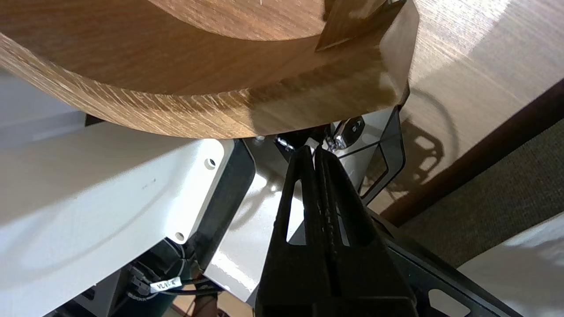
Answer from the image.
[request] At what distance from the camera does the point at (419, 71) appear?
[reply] Roughly 0.59 m.
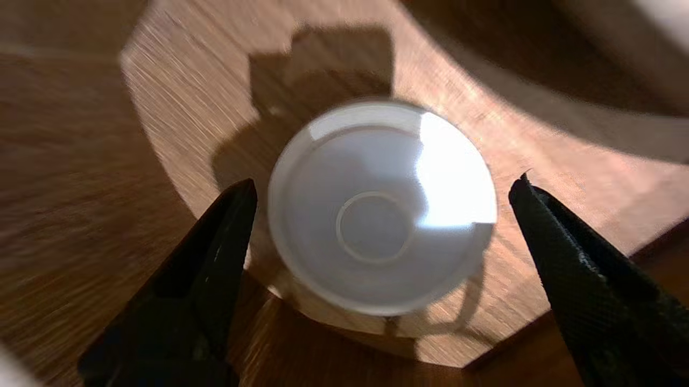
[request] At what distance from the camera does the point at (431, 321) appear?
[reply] Roughly 0.19 m.
